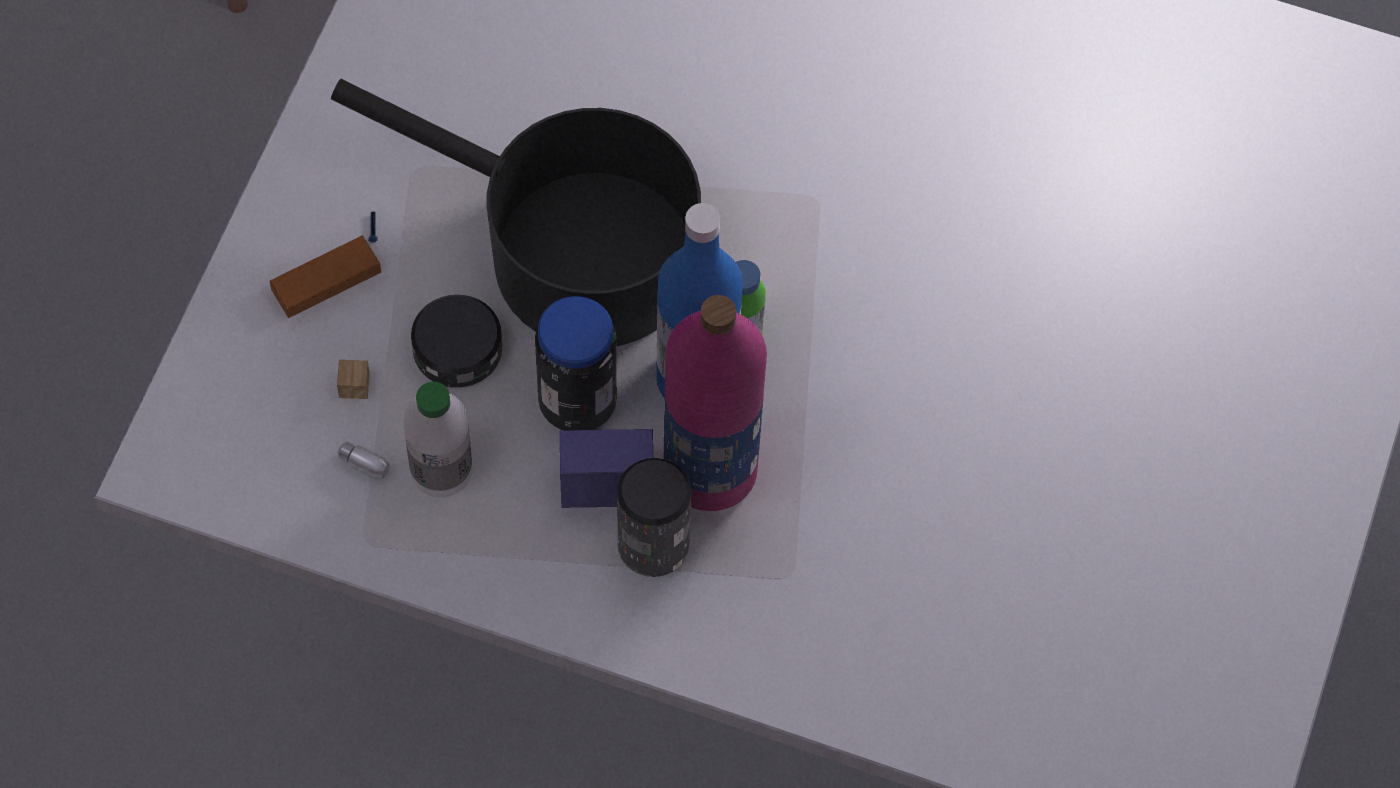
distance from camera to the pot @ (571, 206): 3.19 metres
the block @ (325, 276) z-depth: 3.13 metres
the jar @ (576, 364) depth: 2.96 metres
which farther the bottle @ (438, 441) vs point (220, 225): point (220, 225)
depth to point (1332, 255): 3.19 metres
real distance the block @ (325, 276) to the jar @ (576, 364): 0.31 metres
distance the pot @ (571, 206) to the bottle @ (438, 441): 0.34 metres
